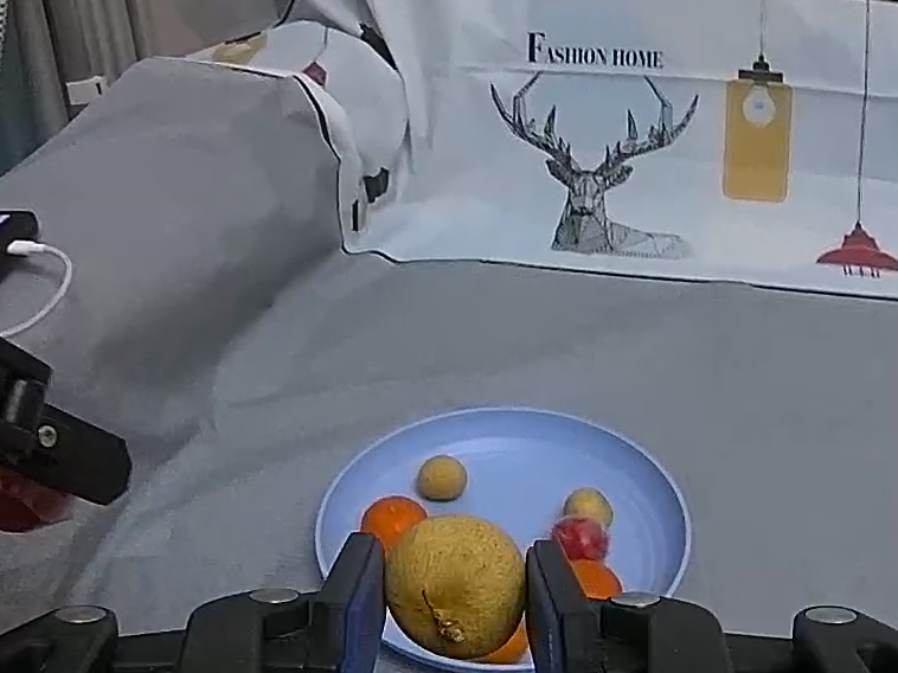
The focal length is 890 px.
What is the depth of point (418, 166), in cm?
83.7
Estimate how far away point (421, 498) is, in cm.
51.2
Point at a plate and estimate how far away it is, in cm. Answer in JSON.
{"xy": [655, 492], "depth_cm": 48.2}
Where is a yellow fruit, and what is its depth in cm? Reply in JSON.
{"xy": [454, 582], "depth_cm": 12.3}
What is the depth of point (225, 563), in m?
0.470
